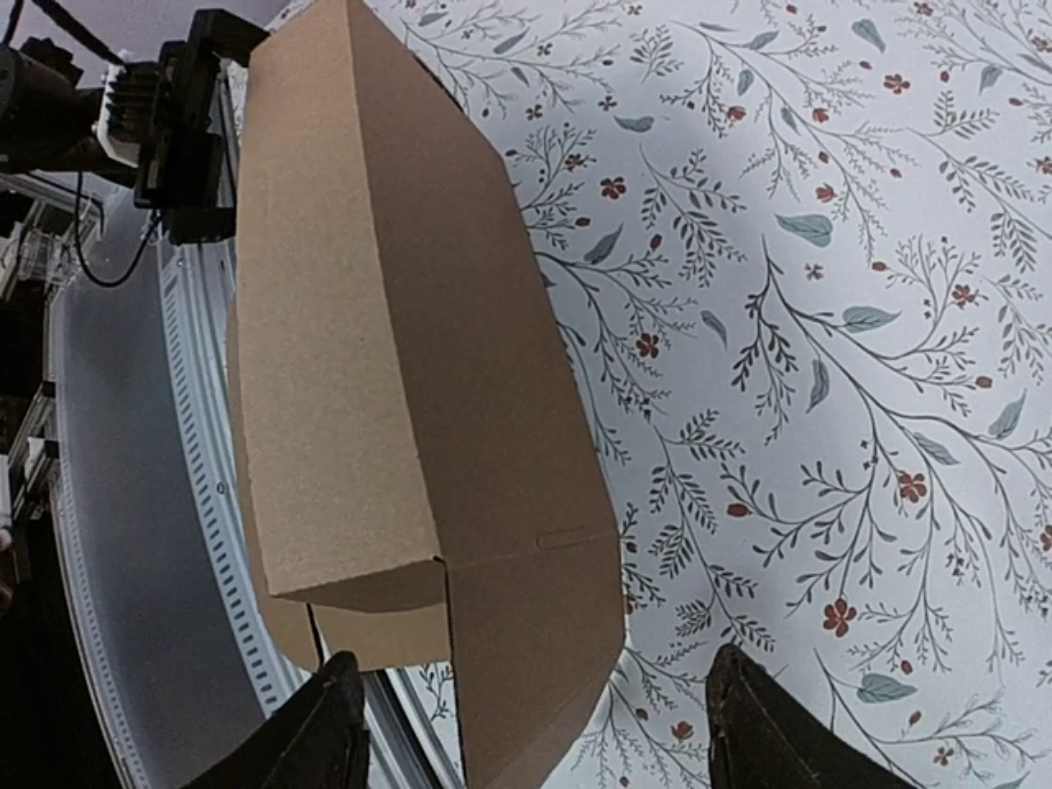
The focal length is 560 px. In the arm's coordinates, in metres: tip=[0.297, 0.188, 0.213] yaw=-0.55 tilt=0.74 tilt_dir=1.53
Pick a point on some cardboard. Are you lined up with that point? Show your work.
Cardboard: at (421, 489)
Where the gripper would land if it went straight down: (694, 556)
Gap right in the picture ≈ -0.041 m
Gap up in the picture ≈ 0.037 m
Picture right, in the arm's axes = (cos(yaw), sin(yaw)) = (cos(-0.55), sin(-0.55)) = (0.853, -0.523)
Picture up, in the arm's axes = (-sin(yaw), cos(yaw)) = (0.523, 0.853)
Move = gap right × picture right + gap up × picture up = -0.041 × (0.853, -0.523) + 0.037 × (0.523, 0.853) = (-0.016, 0.053) m
Goal = tip + move = (0.297, 0.188) + (-0.016, 0.053) = (0.281, 0.241) m
Distance to move = √((-0.016)² + 0.053²) = 0.055 m
Lined up (within 0.02 m)? 0.055 ≥ 0.02, so no
